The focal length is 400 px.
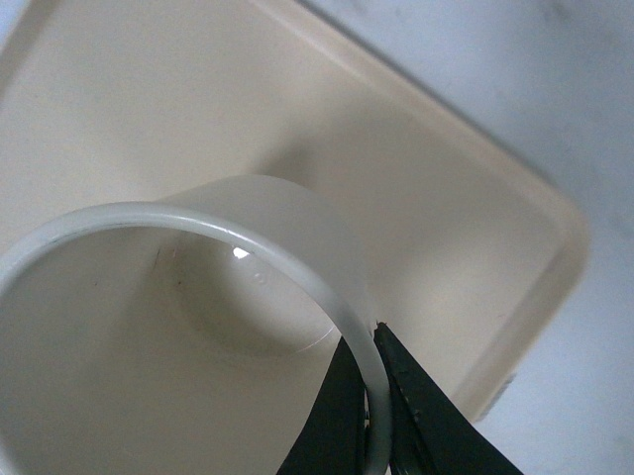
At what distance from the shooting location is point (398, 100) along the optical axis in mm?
194

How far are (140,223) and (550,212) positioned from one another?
0.20 m

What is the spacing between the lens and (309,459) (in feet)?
0.19

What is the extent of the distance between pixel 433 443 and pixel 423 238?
148mm

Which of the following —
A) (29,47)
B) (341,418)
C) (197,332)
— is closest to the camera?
(341,418)

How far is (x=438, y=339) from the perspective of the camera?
0.21 m

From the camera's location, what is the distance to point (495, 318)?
0.20 m

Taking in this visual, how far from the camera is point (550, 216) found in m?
0.20

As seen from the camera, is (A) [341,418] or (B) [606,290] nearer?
(A) [341,418]

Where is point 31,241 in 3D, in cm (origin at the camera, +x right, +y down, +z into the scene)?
(-5.3, 0.0, 7.2)

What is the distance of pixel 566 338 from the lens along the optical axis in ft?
0.68

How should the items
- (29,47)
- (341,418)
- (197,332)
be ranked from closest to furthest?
(341,418) < (197,332) < (29,47)

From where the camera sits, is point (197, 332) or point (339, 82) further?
point (339, 82)

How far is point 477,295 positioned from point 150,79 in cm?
20.0

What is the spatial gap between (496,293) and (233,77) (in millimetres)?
173

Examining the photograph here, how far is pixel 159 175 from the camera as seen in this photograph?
0.663ft

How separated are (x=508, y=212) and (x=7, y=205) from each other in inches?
10.22

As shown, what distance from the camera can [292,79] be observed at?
0.20 m

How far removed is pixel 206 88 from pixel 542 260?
7.53 inches

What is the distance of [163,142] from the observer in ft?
0.66

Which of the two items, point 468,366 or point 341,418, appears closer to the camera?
point 341,418

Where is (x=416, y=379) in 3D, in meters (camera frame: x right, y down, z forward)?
(0.019, 0.026, 0.076)

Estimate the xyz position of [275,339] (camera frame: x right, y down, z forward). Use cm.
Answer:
(-1.9, 4.5, 18.0)
